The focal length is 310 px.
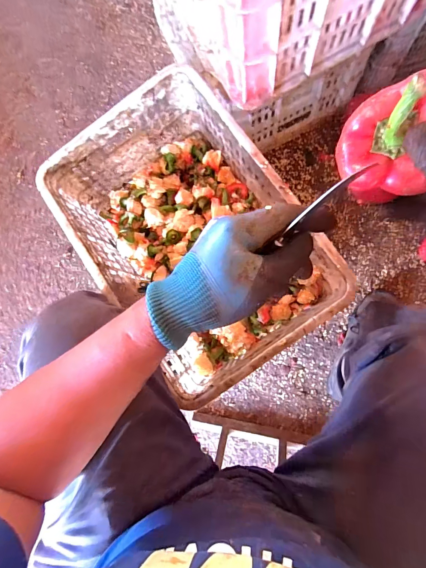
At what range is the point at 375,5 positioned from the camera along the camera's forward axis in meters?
0.443

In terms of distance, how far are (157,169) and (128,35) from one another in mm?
485

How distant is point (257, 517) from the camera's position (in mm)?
276

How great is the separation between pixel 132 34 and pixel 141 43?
0.038 m

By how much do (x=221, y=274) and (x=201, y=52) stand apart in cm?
50.4

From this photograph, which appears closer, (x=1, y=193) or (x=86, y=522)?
(x=86, y=522)

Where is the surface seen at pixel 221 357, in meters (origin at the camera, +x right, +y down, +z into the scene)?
(0.020, 0.167, 0.715)

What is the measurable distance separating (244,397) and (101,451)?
1.654 ft

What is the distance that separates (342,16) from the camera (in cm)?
43.8

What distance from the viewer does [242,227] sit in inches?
9.61

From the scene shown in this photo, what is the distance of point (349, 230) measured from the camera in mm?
763

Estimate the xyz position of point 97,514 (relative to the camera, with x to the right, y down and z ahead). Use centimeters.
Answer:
(-11.5, 23.0, 31.4)

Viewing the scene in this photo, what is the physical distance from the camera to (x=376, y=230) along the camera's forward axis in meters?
0.750

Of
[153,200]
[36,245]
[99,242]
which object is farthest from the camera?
[36,245]

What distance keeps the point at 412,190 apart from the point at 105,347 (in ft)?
0.887

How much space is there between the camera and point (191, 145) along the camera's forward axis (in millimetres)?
718

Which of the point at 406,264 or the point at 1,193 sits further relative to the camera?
the point at 1,193

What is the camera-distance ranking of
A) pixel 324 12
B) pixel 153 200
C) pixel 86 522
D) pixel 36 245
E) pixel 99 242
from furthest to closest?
pixel 36 245
pixel 153 200
pixel 99 242
pixel 324 12
pixel 86 522

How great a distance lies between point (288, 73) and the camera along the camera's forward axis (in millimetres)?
496

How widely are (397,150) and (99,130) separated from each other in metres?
0.514

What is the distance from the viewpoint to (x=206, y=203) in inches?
26.04

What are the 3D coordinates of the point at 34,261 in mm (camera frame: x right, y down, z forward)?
(-494, -61, 869)
